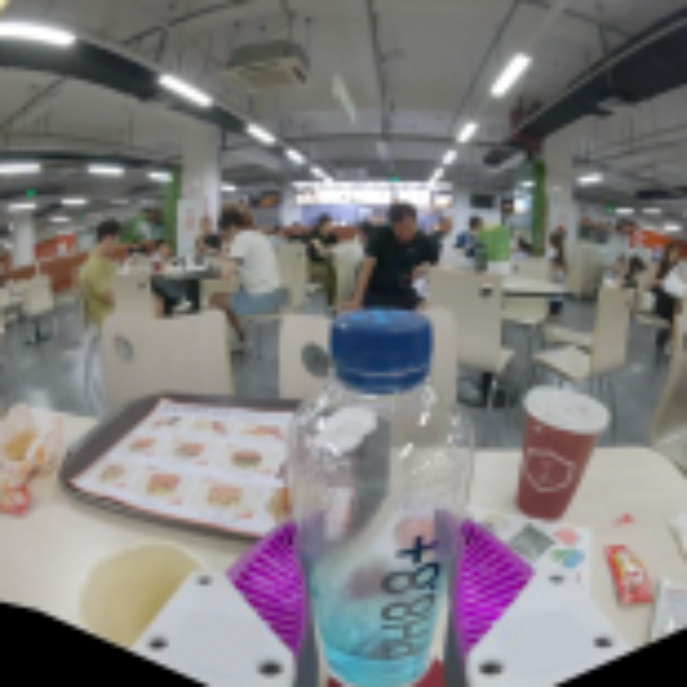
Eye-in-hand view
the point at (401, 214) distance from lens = 2.40 meters
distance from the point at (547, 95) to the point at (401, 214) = 4.39 meters
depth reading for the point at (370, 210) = 7.75 meters
